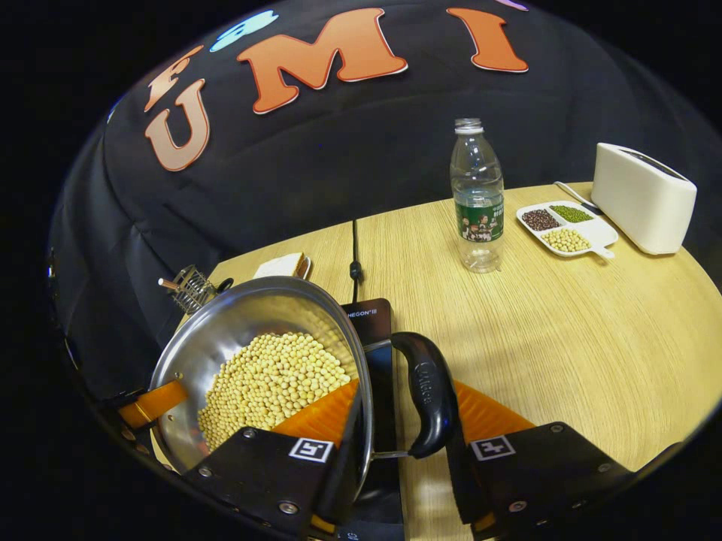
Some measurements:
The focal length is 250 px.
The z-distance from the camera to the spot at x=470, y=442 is six centimetres.
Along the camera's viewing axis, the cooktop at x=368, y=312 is twenty-four centimetres out.
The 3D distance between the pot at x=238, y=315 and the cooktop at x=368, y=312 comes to fourteen centimetres.
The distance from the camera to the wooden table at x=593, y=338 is fifteen centimetres.
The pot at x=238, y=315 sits twenty-four centimetres from the camera.
